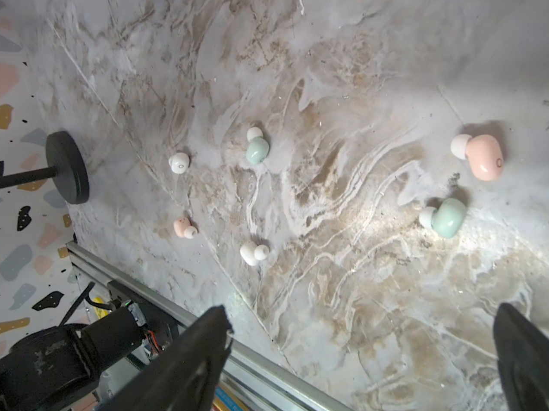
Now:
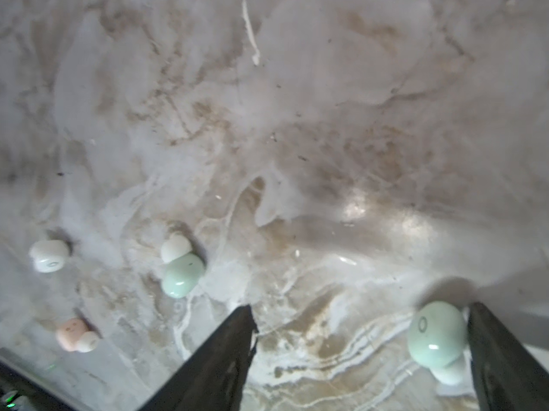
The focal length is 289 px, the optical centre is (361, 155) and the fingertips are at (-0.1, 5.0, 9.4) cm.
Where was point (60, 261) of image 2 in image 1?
[184, 165]
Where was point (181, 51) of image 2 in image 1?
[267, 15]
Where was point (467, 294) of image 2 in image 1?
[406, 124]
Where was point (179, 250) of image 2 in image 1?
[256, 133]
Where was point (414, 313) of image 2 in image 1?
[381, 147]
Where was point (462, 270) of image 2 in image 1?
[402, 110]
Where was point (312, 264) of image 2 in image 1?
[328, 129]
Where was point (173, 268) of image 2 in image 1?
[253, 142]
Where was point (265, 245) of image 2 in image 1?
[303, 123]
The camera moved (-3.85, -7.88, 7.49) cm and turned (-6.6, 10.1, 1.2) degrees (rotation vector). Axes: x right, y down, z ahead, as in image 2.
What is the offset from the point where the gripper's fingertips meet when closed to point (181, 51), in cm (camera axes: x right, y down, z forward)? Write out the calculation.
Same point in image 1: (267, 15)
Lens distortion: small, but non-square pixels can throw off triangulation
Depth by eye ≈ 10.4 cm
Right of the camera ≈ -6.5 cm
Down from the camera ≈ -3.5 cm
Offset = (right, down, depth) − fingertips = (-6.5, -3.5, 10.4) − (-0.1, 5.0, 9.4) = (-6.4, -8.5, 1.0) cm
Would the fingertips close on that exact spot? no
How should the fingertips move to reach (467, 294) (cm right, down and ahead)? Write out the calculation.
Same point in image 1: (406, 124)
Lens distortion: small
Corrected for the turn = (406, 124) rotated by (6.6, -10.1, -1.2) degrees = (354, 90)
Parallax in y = 90 − 294 = -204 px
Pixels from centre = 90 − 155 = -65 px
Depth = (focal length × move down − pixels from centre × move ahead) ÷ parallax = (289 × (-7.88) − (-65) × 7.49) ÷ (-204) = (-2277.32 − (-486.85)) ÷ (-204) = -1790.47 ÷ (-204) = 8.8 cm
Right of the camera ≈ 3.2 cm
Down from the camera ≈ 3.9 cm
Offset = (right, down, depth) − fingertips = (3.2, 3.9, 8.8) − (-0.1, 5.0, 9.4) = (3.3, -1.1, -0.6) cm
Would the fingertips close on that exact spot? maybe
